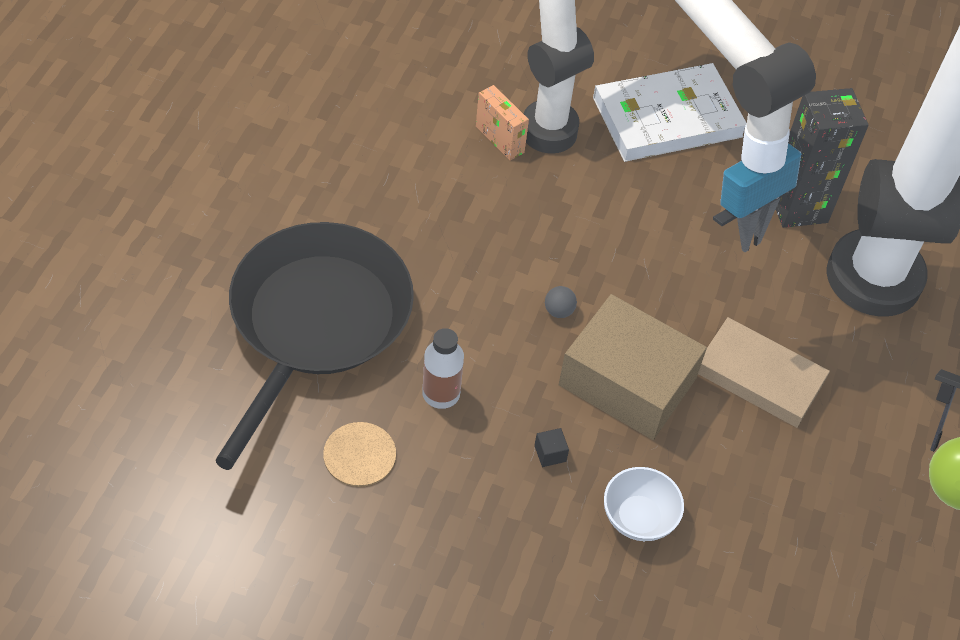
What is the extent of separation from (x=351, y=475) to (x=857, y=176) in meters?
0.89

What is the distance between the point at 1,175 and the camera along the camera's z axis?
202.7 centimetres

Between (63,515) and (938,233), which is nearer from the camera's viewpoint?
(63,515)

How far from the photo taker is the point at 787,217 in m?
2.04

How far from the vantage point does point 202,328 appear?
190.1 cm

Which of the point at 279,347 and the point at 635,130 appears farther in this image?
the point at 635,130

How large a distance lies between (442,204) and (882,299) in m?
0.62

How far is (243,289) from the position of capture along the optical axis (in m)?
1.91

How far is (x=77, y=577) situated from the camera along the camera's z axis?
169.0cm

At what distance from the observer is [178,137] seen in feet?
6.85

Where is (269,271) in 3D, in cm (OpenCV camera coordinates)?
(-28.3, -6.5, 195.0)

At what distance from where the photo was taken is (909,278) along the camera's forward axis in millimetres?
1981

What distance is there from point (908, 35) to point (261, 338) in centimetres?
115.7

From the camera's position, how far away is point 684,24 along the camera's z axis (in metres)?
2.29

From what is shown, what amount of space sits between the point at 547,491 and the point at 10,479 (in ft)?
2.15

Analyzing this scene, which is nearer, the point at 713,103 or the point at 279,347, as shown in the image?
the point at 279,347

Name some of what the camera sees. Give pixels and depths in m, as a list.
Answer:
- coaster [359, 454]: 1.803 m
- bottle [443, 370]: 1.783 m

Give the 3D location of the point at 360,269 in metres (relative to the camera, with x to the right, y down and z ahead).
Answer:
(-0.162, -0.069, 1.968)
